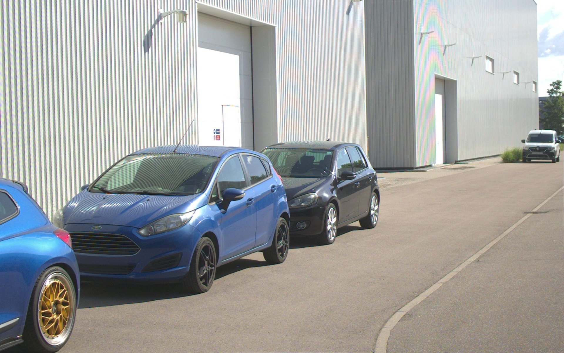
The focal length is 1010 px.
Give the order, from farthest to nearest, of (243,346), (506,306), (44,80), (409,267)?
(44,80) → (409,267) → (506,306) → (243,346)

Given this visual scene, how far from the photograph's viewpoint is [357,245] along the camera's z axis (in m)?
14.8

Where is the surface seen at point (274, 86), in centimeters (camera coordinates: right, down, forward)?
(-15, -223, 2638)

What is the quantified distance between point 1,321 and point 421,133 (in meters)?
37.5

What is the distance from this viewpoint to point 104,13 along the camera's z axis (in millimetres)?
17573

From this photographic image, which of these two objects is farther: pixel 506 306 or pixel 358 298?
pixel 358 298

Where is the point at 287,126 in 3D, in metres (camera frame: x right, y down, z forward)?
(0.19, -1.22, 26.46)

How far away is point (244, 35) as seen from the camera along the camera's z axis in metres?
25.5

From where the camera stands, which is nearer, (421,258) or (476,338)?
(476,338)

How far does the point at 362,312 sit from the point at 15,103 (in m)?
7.79

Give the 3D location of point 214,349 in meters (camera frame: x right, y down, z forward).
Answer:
(-0.50, 1.33, 7.63)

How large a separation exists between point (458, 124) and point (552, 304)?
1776 inches

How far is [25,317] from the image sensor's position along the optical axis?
22.7ft

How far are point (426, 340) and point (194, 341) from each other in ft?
5.96

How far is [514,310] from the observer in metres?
8.92

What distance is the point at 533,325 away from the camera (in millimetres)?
8101

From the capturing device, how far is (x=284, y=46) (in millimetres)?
26292

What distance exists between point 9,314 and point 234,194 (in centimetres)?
416

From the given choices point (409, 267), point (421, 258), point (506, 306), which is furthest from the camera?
point (421, 258)

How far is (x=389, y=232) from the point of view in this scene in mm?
16620

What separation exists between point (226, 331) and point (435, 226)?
996cm

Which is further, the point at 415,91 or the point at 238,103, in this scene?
the point at 415,91

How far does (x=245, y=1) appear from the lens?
23.8m
